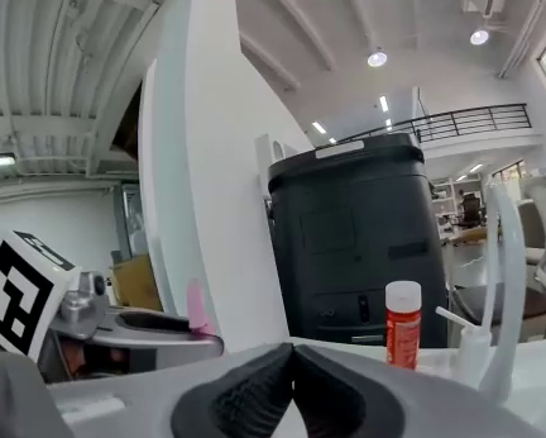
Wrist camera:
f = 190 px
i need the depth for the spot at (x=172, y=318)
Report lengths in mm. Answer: 167
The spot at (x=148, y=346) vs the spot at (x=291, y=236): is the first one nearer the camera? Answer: yes
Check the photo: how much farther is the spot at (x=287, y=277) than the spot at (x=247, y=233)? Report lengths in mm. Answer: 110
